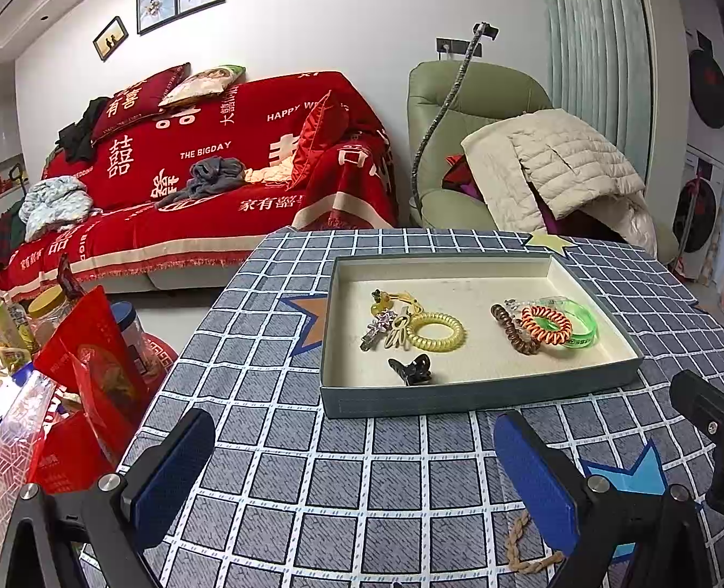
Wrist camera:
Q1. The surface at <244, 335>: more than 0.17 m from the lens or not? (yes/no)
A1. Yes

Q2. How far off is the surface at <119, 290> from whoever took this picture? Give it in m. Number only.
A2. 1.28

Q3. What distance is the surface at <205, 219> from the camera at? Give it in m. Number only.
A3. 1.10

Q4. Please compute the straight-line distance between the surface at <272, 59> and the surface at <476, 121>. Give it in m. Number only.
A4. 1.18

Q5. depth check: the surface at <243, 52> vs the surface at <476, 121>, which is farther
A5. surface at <243, 52>

